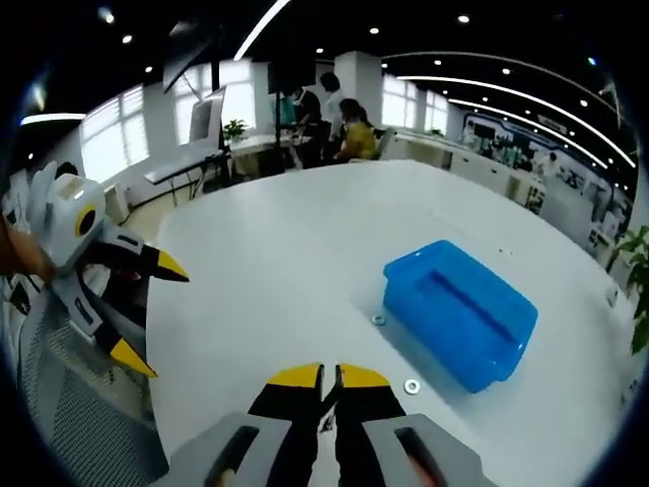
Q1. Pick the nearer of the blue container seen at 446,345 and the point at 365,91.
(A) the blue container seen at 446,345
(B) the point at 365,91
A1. A

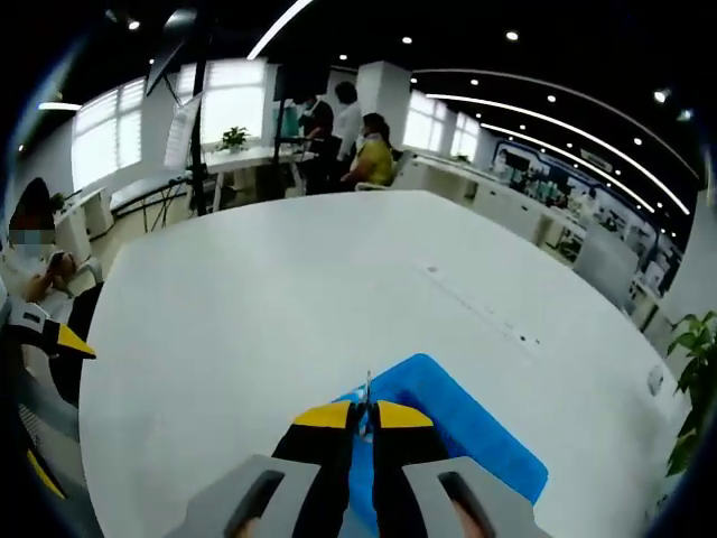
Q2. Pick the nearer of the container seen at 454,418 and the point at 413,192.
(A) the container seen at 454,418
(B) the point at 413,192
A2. A

